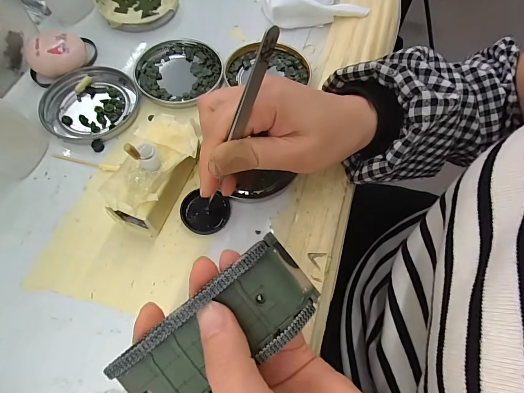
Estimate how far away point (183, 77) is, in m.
0.296
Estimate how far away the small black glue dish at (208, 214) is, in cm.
24.0
